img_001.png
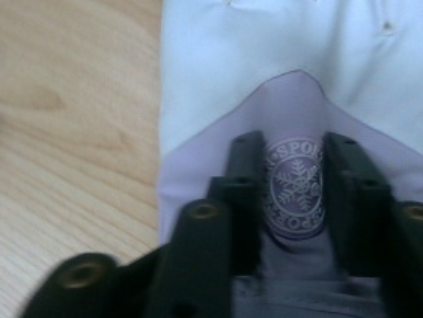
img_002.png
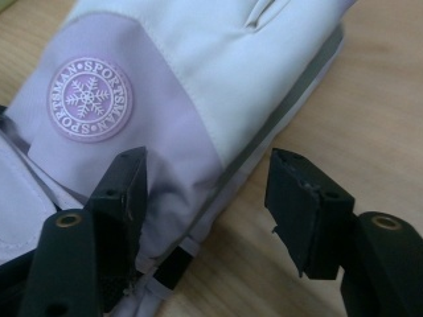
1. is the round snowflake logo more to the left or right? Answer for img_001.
right
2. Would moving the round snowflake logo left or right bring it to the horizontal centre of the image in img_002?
right
